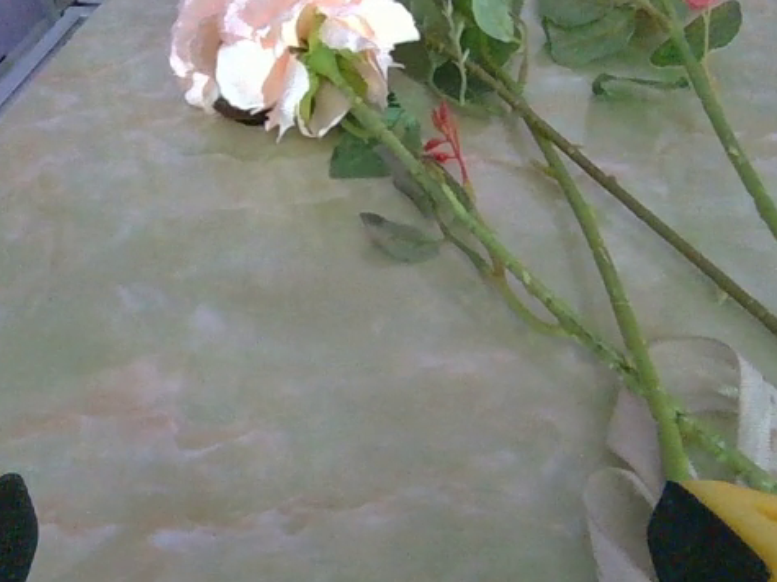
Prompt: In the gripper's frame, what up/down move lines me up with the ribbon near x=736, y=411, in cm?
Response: 4.9 cm down

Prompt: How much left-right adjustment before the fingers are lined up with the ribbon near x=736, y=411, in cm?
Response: 11.0 cm to the right

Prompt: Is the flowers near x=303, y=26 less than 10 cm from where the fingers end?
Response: nope

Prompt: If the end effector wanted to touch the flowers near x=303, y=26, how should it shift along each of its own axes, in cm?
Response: 1.6 cm to the left, 3.7 cm up, 17.3 cm forward

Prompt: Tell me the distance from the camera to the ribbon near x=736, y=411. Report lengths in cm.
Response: 17.9 cm

